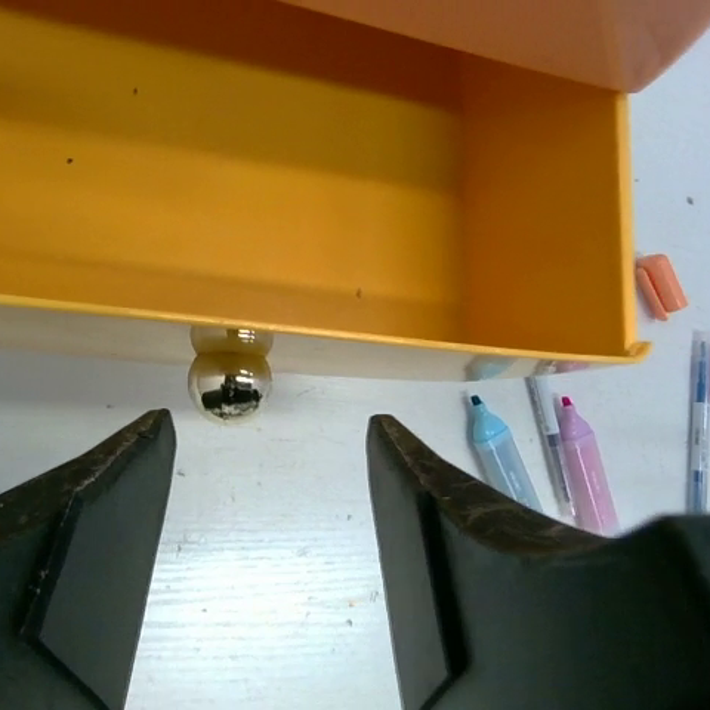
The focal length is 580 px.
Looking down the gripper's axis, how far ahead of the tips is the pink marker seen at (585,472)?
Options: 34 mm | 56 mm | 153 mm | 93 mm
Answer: 93 mm
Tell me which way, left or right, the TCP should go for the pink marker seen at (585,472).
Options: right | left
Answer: right
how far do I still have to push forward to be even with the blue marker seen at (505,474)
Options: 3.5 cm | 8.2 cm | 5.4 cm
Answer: 8.2 cm
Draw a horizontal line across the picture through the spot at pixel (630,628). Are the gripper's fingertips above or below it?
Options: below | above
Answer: above
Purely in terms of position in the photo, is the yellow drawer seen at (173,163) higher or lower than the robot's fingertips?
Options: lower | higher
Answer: higher
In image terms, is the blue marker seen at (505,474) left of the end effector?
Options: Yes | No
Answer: No
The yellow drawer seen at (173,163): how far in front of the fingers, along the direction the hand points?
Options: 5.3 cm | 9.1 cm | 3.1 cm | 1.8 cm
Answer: 9.1 cm
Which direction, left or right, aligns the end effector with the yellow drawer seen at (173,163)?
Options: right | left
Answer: left
